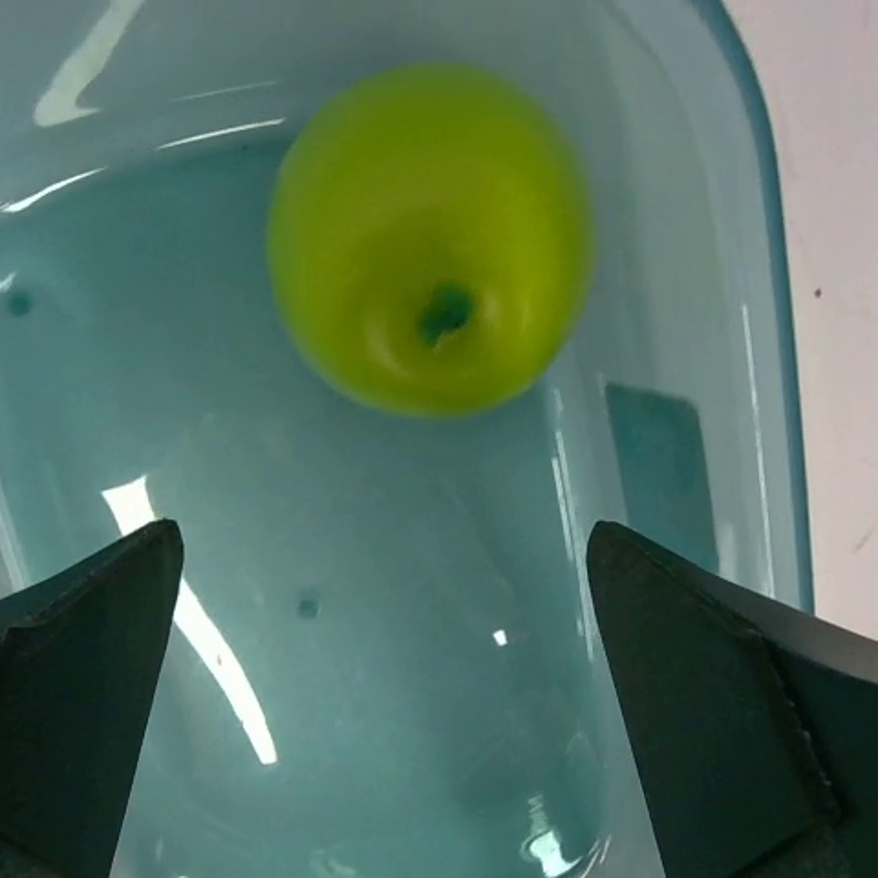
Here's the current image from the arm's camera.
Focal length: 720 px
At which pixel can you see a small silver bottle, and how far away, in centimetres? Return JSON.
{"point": null, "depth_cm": null}

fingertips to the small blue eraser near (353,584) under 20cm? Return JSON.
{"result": null}

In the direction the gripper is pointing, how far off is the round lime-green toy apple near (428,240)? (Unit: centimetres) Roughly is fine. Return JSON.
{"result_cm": 5}

